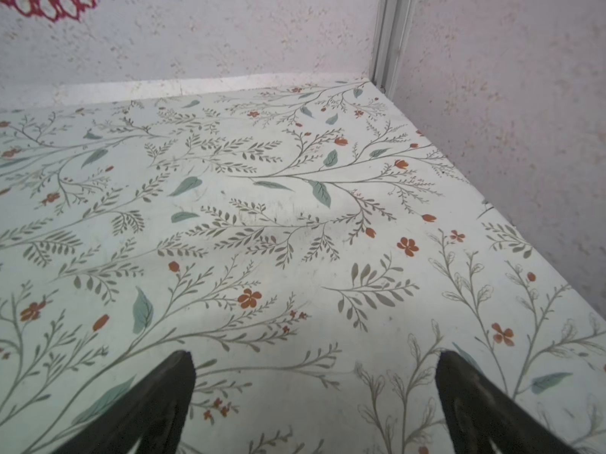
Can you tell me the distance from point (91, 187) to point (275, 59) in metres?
0.319

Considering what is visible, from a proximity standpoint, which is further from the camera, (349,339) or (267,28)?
(267,28)

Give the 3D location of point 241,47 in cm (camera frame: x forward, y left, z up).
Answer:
(39.7, 9.5, 26.4)

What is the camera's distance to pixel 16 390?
0.148 metres

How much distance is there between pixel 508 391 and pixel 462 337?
3.2cm

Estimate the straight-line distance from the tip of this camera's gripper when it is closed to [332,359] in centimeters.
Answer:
6.4

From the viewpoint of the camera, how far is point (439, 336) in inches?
6.24

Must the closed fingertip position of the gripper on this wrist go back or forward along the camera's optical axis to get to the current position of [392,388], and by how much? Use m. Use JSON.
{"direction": "forward", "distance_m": 0.047}

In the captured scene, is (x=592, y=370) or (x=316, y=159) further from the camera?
(x=316, y=159)

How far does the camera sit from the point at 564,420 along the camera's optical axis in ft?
0.425

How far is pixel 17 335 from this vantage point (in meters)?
0.167

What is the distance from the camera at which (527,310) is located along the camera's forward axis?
16.7cm

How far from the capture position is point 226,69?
16.28 inches

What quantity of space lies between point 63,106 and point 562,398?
57.0 centimetres

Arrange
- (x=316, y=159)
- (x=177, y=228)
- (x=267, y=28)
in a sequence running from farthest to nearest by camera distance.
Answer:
1. (x=267, y=28)
2. (x=316, y=159)
3. (x=177, y=228)

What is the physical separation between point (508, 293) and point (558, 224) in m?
0.120

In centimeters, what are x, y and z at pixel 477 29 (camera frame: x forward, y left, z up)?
(27.0, -19.6, 20.8)

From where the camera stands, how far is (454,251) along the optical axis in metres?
0.198

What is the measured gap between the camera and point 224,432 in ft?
0.437

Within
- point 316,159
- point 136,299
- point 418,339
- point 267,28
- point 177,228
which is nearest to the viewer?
point 418,339

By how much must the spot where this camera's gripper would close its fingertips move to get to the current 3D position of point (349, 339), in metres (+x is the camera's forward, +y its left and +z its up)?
(0.064, -0.025, -0.017)

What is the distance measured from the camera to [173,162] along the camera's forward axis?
10.85 inches

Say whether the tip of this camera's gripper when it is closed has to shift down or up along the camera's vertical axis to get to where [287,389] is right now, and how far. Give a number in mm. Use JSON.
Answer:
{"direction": "down", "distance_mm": 36}

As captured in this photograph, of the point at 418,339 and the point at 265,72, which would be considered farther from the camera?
the point at 265,72

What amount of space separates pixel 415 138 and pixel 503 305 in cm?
20.2

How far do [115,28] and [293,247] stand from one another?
1.292ft

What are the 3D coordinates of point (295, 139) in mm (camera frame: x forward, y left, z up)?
(302, 8, 98)
